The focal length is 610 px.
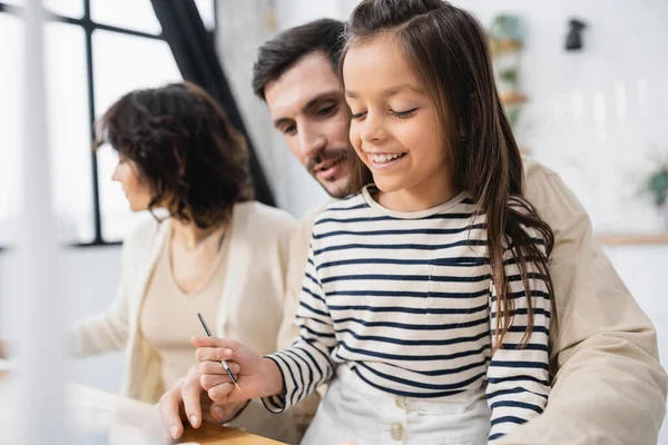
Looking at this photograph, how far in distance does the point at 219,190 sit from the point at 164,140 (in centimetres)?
18

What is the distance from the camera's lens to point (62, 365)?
31 centimetres

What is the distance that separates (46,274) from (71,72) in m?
0.18

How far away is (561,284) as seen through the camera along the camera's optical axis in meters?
0.88

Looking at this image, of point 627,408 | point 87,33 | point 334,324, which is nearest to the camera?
point 627,408

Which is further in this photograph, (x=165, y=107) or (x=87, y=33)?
(x=87, y=33)

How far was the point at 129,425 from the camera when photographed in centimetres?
65

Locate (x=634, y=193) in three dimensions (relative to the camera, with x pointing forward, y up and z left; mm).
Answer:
(3250, 157, -1594)

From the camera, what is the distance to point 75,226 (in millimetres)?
326

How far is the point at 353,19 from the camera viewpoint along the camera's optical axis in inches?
36.5

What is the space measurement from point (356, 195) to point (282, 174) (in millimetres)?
2407

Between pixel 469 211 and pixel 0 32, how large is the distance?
2.25 feet

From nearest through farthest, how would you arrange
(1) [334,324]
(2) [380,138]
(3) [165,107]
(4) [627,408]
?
(4) [627,408] < (2) [380,138] < (1) [334,324] < (3) [165,107]

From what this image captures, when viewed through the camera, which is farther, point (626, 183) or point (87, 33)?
point (626, 183)

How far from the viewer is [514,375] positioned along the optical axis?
2.57ft

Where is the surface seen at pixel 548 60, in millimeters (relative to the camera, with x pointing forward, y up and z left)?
(3494, 925, -1224)

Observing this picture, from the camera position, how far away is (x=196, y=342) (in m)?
0.77

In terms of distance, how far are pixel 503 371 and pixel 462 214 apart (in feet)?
0.78

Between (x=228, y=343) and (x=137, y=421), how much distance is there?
0.16 metres

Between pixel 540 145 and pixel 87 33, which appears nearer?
pixel 87 33

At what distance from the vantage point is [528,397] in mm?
752

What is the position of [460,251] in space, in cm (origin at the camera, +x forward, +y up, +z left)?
(87, -4, -18)

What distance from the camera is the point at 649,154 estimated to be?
3.22 meters
